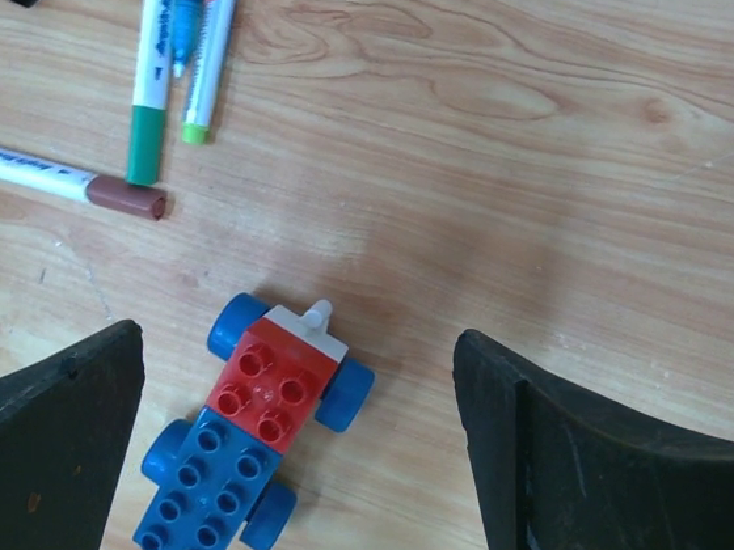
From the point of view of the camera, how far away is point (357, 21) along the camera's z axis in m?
0.203

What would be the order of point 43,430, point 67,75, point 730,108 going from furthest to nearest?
point 67,75 → point 730,108 → point 43,430

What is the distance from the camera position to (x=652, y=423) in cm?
8.6

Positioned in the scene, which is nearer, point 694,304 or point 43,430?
point 43,430

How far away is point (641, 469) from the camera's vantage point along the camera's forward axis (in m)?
0.065

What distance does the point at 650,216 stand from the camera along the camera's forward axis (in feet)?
0.661

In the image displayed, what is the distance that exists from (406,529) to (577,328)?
0.107 meters

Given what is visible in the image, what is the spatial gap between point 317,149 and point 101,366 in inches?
4.89

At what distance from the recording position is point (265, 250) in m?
0.223

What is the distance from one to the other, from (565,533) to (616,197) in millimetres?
146

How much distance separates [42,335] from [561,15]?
248mm

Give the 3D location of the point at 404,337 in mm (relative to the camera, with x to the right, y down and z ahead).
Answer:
(14, 24, 221)

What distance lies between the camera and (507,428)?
10.8 centimetres

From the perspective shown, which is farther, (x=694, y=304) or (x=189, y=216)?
(x=189, y=216)

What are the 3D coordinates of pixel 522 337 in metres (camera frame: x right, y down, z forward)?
(0.057, 0.023, 0.215)

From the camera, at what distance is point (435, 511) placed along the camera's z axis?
23.1 cm

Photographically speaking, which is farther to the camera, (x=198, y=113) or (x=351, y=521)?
(x=351, y=521)

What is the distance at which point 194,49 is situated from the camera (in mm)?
209

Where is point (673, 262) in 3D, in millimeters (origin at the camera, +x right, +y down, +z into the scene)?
(105, -4, 203)

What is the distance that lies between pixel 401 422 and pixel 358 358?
1.22 inches

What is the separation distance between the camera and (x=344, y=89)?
20.8 cm

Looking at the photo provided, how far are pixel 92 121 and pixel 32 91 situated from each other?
3.1cm

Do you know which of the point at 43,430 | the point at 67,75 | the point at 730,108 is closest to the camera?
the point at 43,430
